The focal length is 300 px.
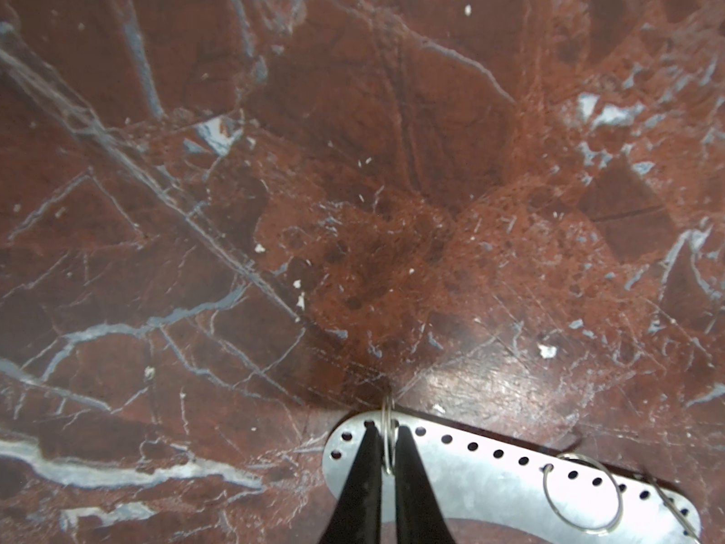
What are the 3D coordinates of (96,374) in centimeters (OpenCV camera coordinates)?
(-9.2, 3.3, 11.4)

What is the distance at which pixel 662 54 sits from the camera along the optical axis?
79mm

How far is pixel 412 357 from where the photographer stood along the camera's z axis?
10.5 centimetres

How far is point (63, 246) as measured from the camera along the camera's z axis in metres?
0.105

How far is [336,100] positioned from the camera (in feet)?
0.292

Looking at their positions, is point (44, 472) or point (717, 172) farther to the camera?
point (44, 472)

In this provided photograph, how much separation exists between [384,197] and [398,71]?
33mm

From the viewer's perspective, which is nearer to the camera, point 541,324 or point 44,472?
point 541,324

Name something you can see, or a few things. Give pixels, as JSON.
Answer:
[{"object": "small wire ring", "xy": [388, 452]}]

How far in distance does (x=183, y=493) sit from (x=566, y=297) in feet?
0.513

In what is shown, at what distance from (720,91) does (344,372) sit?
140 millimetres

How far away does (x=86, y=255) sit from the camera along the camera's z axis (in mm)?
105

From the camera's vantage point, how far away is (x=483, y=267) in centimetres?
9.6

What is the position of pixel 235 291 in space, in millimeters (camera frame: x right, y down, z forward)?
(-41, 6, 104)

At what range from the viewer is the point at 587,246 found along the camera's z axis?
92mm

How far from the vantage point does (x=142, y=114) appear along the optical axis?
0.094m

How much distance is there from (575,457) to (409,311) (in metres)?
0.083
